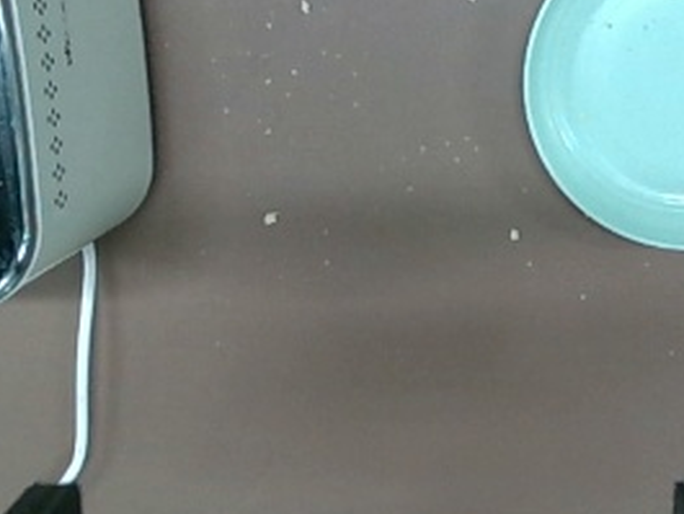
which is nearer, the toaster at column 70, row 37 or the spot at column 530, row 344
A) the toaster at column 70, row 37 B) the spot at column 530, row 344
A) the toaster at column 70, row 37
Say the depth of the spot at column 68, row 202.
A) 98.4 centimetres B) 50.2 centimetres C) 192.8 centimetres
B) 50.2 centimetres
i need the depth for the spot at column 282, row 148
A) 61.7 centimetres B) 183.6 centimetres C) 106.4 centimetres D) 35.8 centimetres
A) 61.7 centimetres
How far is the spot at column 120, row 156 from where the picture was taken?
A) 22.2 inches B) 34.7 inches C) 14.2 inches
A) 22.2 inches
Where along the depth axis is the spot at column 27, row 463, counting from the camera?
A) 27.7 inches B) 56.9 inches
A) 27.7 inches
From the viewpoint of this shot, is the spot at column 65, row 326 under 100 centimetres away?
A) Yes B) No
A) Yes
